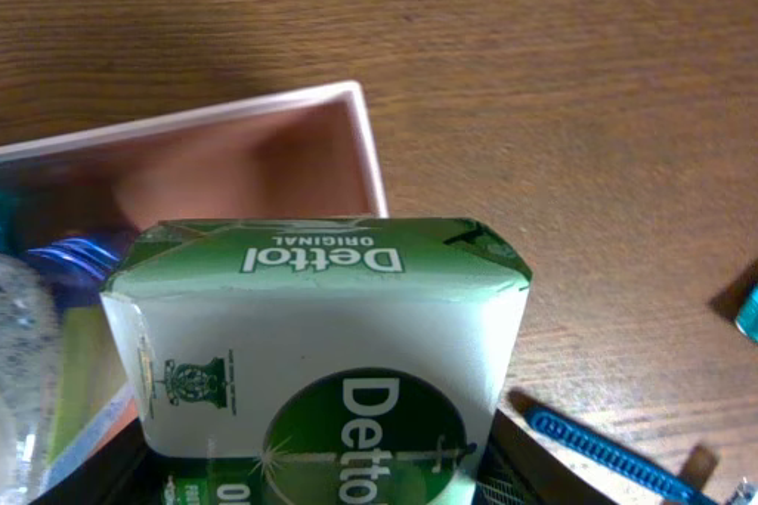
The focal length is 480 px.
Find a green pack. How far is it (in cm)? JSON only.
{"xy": [315, 334], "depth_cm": 6.0}
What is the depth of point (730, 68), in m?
0.225
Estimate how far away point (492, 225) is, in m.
0.223
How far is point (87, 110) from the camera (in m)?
0.206
